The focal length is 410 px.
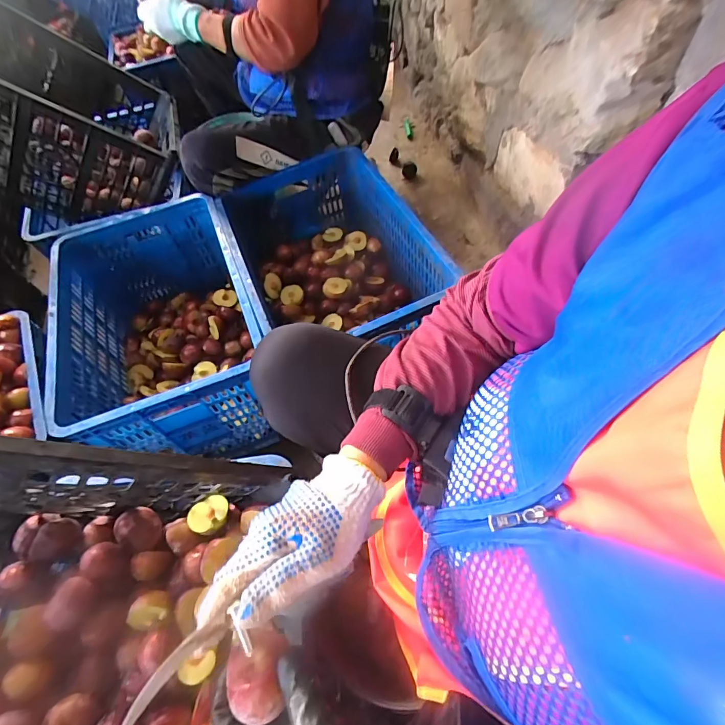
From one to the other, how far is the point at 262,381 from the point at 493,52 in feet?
3.129

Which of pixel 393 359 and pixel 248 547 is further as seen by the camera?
pixel 393 359

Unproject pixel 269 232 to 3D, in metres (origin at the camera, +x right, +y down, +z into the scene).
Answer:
(-0.257, -0.361, 1.126)

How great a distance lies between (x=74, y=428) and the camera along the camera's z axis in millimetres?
638

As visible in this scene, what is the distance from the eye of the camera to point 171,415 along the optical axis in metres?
0.734

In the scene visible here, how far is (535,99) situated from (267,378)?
0.868 m

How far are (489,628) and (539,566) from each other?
6.3cm

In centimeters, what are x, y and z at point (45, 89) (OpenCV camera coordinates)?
(-85.1, -73.3, 109.2)

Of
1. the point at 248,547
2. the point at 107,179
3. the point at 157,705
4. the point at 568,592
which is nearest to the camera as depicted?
the point at 568,592

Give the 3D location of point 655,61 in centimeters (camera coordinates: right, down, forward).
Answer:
(45.8, -47.1, 63.5)

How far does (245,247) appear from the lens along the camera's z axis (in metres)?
1.131

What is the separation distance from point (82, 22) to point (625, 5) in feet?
6.070

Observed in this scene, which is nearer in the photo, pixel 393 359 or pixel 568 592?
pixel 568 592

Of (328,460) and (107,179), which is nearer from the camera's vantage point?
(328,460)

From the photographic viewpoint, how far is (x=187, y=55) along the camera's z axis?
101.2cm

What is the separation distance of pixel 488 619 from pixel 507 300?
0.733 ft

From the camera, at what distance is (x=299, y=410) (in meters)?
0.504

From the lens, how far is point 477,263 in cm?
115.9

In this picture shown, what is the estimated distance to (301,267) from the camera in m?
1.044

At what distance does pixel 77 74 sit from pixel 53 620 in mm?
1267

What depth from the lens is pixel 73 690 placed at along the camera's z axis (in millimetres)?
468

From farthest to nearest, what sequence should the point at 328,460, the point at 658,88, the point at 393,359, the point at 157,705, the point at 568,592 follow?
the point at 658,88, the point at 157,705, the point at 393,359, the point at 328,460, the point at 568,592

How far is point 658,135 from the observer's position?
212mm
